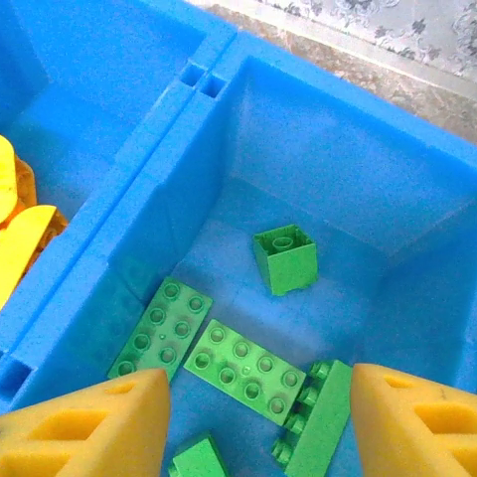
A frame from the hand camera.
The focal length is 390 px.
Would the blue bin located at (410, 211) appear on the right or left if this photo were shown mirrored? Left
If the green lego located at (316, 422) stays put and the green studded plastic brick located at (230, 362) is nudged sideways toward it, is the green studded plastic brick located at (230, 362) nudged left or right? Right
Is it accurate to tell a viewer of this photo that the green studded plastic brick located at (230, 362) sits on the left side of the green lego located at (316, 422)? Yes
